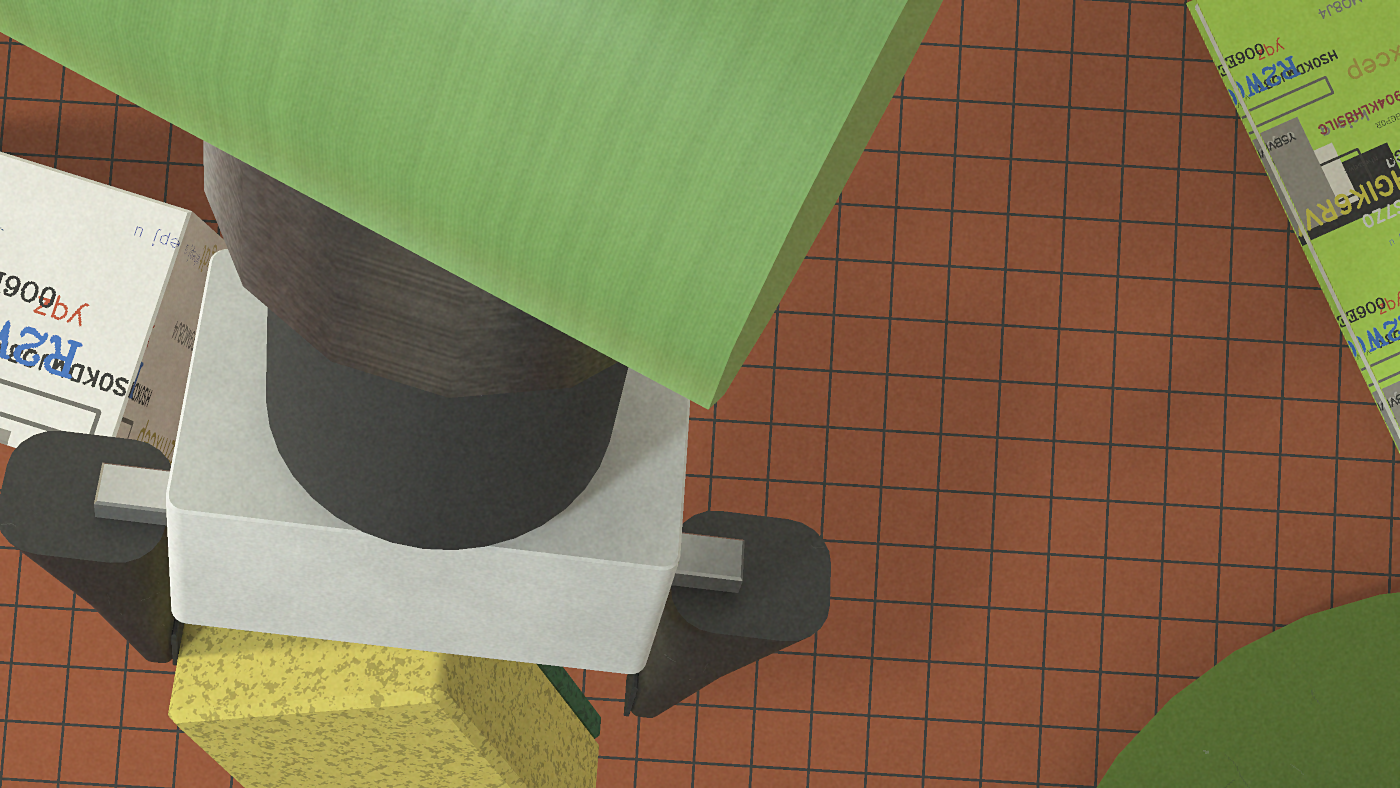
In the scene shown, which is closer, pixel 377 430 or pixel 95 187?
pixel 377 430

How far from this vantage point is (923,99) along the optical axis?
0.713 metres

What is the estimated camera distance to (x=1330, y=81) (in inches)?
27.67

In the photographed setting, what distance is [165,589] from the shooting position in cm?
48.9

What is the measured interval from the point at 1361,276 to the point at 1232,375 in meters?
0.044

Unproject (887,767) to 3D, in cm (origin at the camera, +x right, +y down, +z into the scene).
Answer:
(5.2, 10.3, 69.4)

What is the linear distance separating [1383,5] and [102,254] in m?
0.356

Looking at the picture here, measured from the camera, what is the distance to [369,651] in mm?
503

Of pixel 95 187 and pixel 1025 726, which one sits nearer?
pixel 95 187

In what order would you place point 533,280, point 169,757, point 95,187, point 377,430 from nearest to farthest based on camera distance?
point 533,280
point 377,430
point 95,187
point 169,757

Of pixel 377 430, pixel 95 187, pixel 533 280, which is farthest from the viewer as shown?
pixel 95 187

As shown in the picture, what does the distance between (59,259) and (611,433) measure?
0.247 metres

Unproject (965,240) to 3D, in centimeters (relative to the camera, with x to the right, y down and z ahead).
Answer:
(7.5, -4.3, 70.9)

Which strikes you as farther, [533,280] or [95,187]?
[95,187]

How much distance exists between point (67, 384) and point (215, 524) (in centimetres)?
21.8

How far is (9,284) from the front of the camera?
2.054ft

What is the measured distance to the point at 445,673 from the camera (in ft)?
1.632

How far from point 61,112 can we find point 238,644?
252 millimetres

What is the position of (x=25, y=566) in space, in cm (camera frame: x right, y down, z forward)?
(-18.7, 4.8, 69.8)

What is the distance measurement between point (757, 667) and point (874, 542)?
47mm

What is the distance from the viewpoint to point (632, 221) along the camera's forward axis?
283 mm

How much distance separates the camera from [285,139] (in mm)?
300

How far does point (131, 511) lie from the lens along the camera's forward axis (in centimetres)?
46.5
